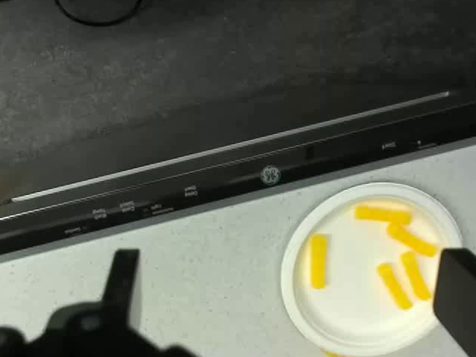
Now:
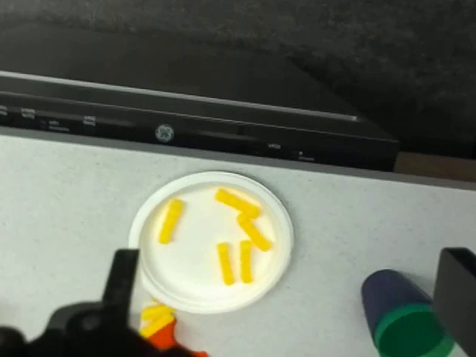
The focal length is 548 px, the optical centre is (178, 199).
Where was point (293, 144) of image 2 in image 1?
[407, 136]
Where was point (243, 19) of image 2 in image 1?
[265, 65]
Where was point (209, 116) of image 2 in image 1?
[309, 142]
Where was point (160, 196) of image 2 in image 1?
[298, 237]
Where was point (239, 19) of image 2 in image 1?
[260, 67]
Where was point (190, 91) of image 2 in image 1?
[268, 132]
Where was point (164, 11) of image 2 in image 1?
[188, 87]
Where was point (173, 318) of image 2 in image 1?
out of view
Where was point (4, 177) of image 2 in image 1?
hidden
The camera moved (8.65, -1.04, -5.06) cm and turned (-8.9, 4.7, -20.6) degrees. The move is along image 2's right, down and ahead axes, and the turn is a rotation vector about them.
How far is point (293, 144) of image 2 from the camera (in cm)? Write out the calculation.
In image 1: (407, 136)
Lens distortion: small
With the camera's turn undone = (407, 136) rotated by (8.9, -4.7, 20.6) degrees = (383, 130)
Shift in x = 383 − 293 = 90 px
Pixels from centre = 383 − 178 = 205 px
Depth = (focal length × move right − pixels from centre × move ahead) ÷ shift = (548 × 8.65 − 205 × (-5.06)) ÷ 90 = (4740.2 − (-1037.3)) ÷ 90 = 5777.5 ÷ 90 = 64.2 cm
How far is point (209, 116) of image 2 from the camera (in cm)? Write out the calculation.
In image 1: (309, 142)
Lens distortion: small
With the camera's turn undone = (309, 142) rotated by (8.9, -4.7, 20.6) degrees = (292, 100)
Shift in x = 292 − 209 = 83 px
Pixels from centre = 292 − 178 = 114 px
Depth = (focal length × move right − pixels from centre × move ahead) ÷ shift = (548 × 8.65 − 114 × (-5.06)) ÷ 83 = (4740.2 − (-576.84)) ÷ 83 = 5317.04 ÷ 83 = 64.1 cm
